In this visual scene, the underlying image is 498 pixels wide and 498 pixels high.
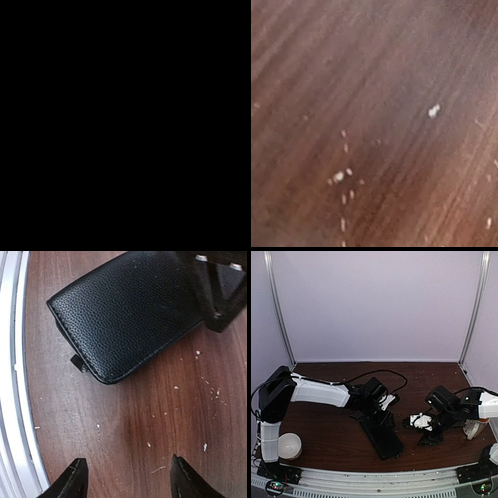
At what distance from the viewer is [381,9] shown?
0.179m

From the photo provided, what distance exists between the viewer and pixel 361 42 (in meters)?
0.167

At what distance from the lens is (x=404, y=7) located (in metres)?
0.188

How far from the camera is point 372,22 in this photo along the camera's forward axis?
6.81 inches

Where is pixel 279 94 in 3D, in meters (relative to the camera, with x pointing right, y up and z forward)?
(-0.034, 0.011, 0.138)

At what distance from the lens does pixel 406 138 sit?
17.0 centimetres

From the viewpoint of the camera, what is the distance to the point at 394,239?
0.155 meters

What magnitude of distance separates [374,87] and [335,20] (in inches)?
1.29

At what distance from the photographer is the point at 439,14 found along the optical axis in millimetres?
203

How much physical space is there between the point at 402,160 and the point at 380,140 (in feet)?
0.045

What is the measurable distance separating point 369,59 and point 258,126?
60mm

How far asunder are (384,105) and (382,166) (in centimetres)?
2.6

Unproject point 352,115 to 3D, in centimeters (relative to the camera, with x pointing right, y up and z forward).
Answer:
(-0.9, 0.3, 15.5)

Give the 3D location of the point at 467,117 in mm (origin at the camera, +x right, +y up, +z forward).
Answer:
(48, 4, 197)

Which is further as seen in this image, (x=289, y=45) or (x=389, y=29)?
(x=389, y=29)

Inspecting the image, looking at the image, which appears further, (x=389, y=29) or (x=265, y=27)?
(x=389, y=29)

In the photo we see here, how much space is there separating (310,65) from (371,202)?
58 mm

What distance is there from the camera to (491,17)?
235 millimetres

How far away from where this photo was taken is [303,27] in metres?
0.151

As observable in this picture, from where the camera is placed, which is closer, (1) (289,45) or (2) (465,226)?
(1) (289,45)
